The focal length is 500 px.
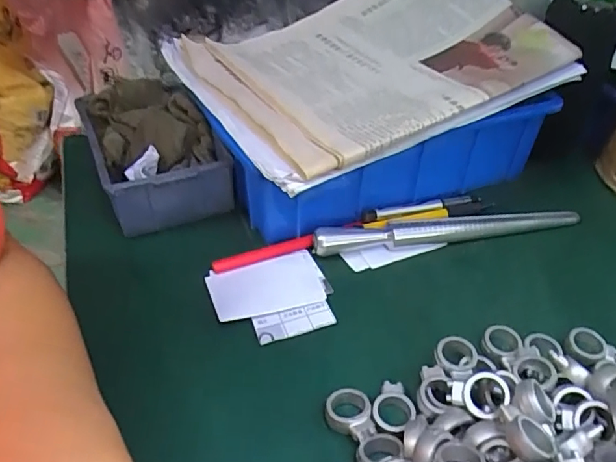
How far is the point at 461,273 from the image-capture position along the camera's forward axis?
388 mm

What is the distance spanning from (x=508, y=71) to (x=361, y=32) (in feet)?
0.492

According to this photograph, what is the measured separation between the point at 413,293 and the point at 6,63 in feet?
5.627

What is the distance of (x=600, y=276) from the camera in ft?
1.354

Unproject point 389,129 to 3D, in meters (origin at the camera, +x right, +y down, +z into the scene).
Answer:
(0.055, -0.069, 0.338)

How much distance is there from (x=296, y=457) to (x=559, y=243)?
29.7 cm

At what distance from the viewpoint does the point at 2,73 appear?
1607mm

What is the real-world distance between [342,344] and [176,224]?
17.2cm

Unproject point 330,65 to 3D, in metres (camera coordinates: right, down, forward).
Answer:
(0.020, -0.139, 0.429)

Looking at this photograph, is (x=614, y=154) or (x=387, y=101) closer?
(x=387, y=101)

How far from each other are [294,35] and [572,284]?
33.7cm

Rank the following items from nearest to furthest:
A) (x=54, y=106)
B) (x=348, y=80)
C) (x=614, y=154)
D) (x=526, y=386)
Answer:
(x=526, y=386) < (x=348, y=80) < (x=614, y=154) < (x=54, y=106)

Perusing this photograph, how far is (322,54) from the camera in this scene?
46.0cm

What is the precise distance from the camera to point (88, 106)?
465 mm

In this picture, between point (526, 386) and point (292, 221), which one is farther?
point (292, 221)

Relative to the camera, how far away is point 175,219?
41.1 cm

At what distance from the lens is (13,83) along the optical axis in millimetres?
1666

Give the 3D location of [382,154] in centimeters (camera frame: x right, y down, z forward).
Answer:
(5.1, -5.2, 34.1)

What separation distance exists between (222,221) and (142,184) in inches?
2.76

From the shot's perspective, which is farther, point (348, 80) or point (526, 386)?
point (348, 80)

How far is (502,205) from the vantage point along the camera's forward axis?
43.4cm

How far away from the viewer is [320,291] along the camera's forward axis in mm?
363

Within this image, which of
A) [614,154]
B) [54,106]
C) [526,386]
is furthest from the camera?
[54,106]
